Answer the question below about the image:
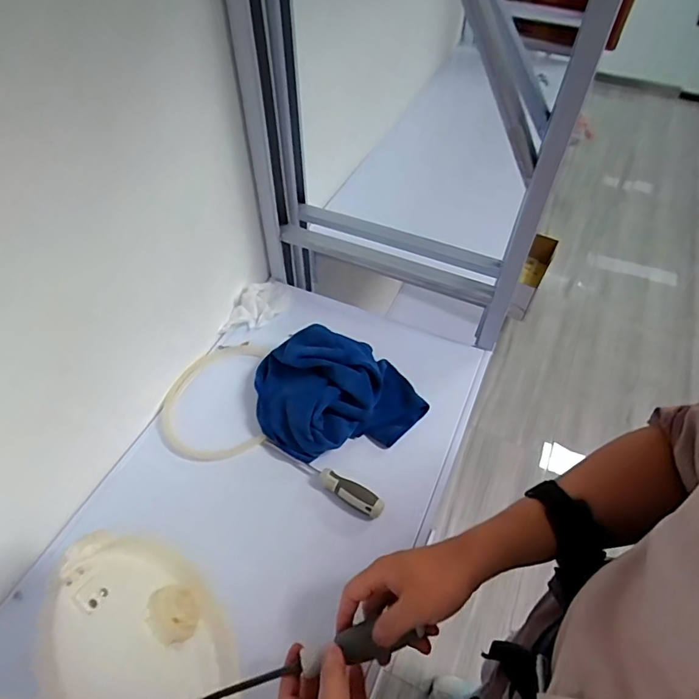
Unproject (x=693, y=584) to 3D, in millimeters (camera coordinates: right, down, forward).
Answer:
(178, 122, 250)

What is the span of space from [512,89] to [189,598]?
63.3 centimetres

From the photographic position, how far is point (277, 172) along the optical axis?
0.737 meters

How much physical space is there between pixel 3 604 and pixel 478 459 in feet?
4.837

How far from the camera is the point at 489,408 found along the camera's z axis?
84.16 inches

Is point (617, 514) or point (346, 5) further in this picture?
point (346, 5)

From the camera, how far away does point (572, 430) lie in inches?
87.23

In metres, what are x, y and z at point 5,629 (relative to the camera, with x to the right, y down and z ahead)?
(-0.373, 0.304, 0.523)

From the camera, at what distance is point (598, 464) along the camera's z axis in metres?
0.472

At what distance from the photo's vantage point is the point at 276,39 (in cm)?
60.7

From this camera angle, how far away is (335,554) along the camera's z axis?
0.578 m

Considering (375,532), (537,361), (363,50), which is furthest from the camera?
(537,361)

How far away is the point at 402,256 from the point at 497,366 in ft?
4.748

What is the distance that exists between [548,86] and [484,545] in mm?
1548

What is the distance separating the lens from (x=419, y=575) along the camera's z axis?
43.1 centimetres

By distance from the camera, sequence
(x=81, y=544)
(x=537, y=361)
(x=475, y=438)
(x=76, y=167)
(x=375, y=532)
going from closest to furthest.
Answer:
(x=81, y=544) → (x=375, y=532) → (x=76, y=167) → (x=475, y=438) → (x=537, y=361)

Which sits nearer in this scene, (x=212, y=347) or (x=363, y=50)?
(x=212, y=347)

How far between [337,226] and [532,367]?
154.0 cm

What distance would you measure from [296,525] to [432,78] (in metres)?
0.794

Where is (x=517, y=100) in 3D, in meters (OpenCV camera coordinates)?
(0.185, -0.275, 0.533)

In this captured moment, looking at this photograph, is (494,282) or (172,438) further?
(494,282)

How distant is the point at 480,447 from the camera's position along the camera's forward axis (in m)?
1.754

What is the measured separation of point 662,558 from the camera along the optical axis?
282mm
